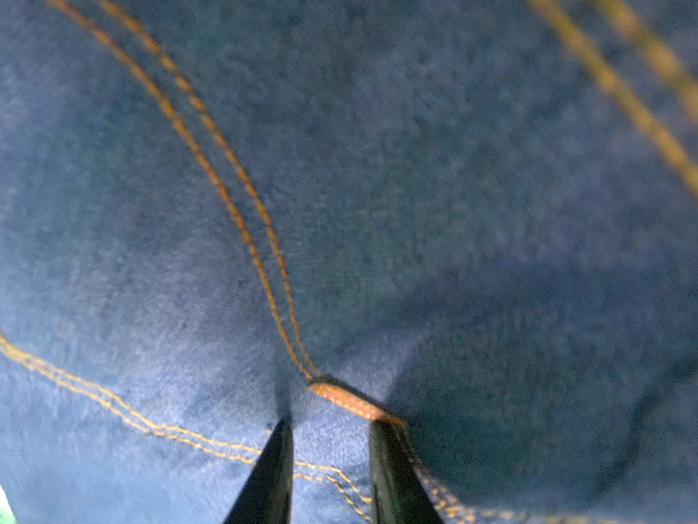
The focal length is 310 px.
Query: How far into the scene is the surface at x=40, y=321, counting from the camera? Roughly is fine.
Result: 9 centimeters
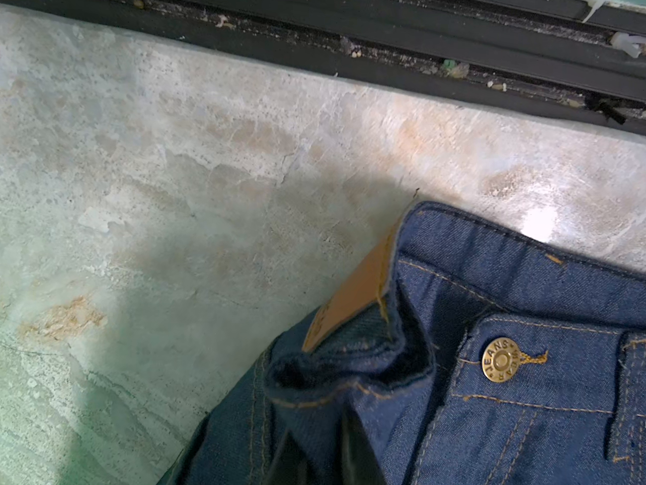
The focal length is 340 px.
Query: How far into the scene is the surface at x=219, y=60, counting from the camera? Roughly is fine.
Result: 16 centimeters
